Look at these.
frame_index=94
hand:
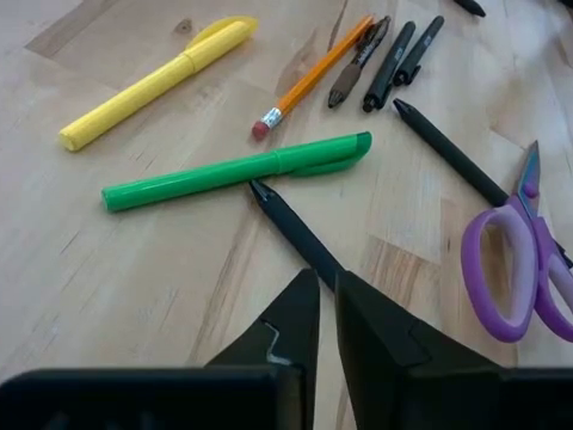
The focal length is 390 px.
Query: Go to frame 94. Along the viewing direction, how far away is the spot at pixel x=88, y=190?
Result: 14.7 cm, roughly.
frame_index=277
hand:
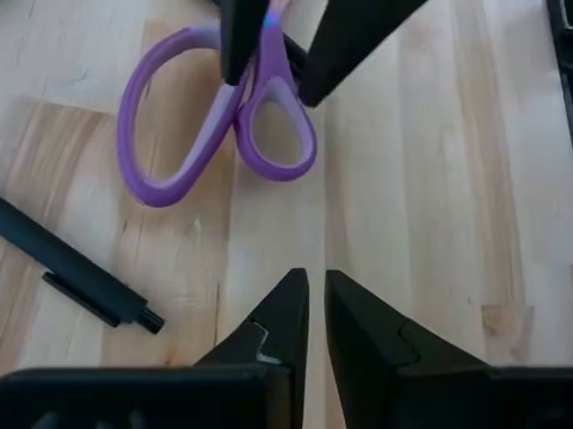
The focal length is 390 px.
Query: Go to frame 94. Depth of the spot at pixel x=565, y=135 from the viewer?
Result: Depth: 33.3 cm.
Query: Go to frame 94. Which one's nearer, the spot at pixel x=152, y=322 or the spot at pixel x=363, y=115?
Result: Going with the spot at pixel x=152, y=322.
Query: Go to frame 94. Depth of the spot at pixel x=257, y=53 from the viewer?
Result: 23.1 cm or so.
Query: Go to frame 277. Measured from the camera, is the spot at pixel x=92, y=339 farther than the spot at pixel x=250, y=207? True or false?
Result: False
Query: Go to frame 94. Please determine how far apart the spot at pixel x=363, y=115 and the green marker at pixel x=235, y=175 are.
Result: Just about 10.7 cm.
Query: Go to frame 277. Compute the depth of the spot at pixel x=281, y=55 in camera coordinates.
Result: The spot at pixel x=281, y=55 sits about 17.1 cm away.
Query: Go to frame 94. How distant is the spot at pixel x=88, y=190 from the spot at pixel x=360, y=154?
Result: 12.8 cm or so.
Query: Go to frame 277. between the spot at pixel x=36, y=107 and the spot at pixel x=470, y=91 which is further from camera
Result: The spot at pixel x=470, y=91 is further.
